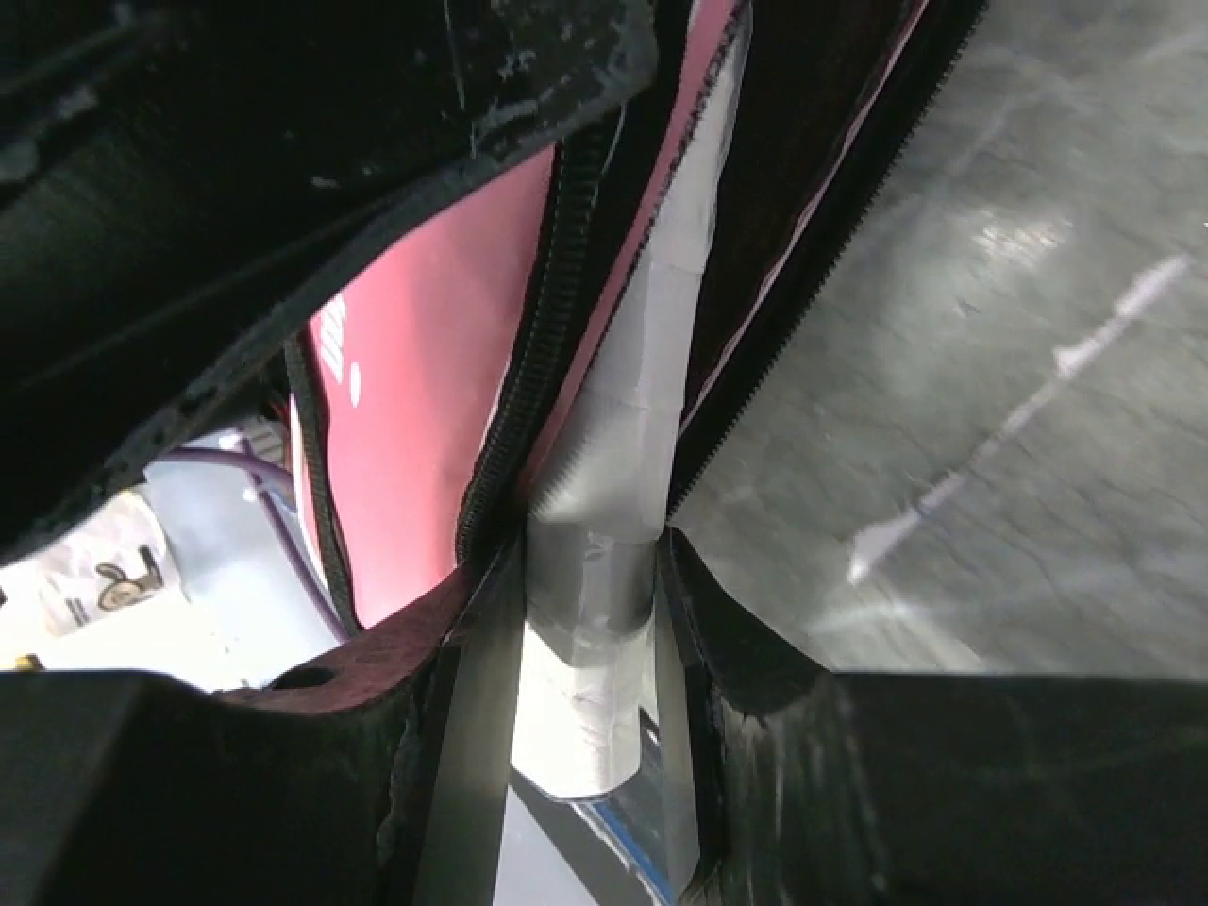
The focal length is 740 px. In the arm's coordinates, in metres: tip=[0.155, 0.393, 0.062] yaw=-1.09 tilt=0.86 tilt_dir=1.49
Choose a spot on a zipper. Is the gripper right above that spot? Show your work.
Zipper: pixel (933, 51)
Going straight down, the gripper lands at: (729, 467)
Gap right in the picture ≈ 0.036 m
Gap up in the picture ≈ 0.087 m
Picture right, in the arm's axes = (cos(yaw), sin(yaw)) = (cos(-1.09), sin(-1.09)) = (0.462, -0.887)
Picture up, in the arm's axes = (-sin(yaw), cos(yaw)) = (0.887, 0.462)
Move = gap right * picture right + gap up * picture up = 0.036 * (0.462, -0.887) + 0.087 * (0.887, 0.462) = (0.094, 0.008) m
New position = tip + move = (0.155, 0.393) + (0.094, 0.008) = (0.249, 0.401) m
Length of the move = sqrt(0.094^2 + 0.008^2) = 0.094 m
Lined up (within 0.02 m)? 0.094 >= 0.02, so no
